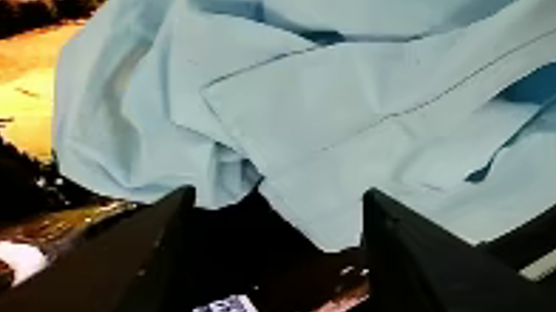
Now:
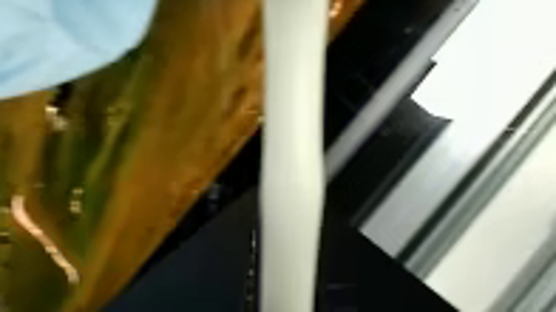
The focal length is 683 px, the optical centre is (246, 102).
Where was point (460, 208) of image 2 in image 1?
out of view
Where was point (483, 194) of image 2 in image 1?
out of view
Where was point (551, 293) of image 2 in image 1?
out of view
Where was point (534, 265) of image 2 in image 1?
out of view
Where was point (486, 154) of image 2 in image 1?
out of view
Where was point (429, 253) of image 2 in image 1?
out of view
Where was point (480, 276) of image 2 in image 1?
out of view
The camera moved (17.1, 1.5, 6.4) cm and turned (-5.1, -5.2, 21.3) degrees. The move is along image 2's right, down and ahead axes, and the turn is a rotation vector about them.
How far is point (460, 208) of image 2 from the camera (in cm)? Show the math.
Match in image 1: out of view, so can't triangulate
Depth by eye: about 36.6 cm
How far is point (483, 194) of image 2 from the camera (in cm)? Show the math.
Match in image 1: out of view, so can't triangulate
Depth by eye: about 36.7 cm
